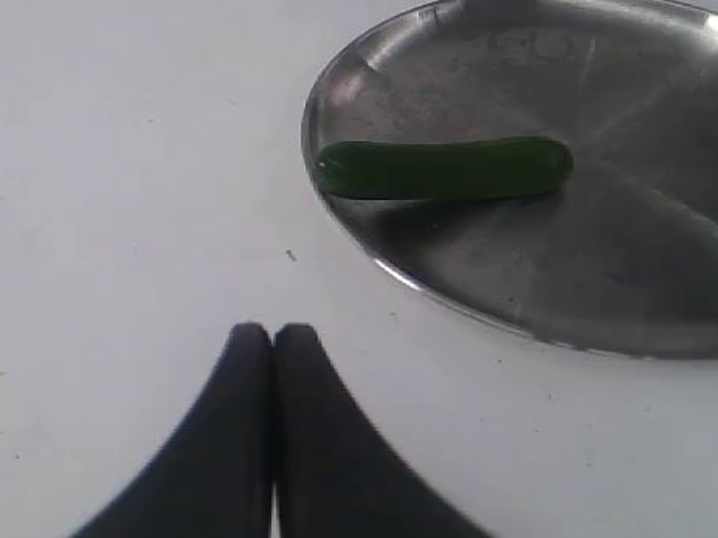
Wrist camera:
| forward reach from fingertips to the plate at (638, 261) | 16 centimeters |
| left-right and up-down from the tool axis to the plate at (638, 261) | right: 14 centimeters and down: 6 centimeters |
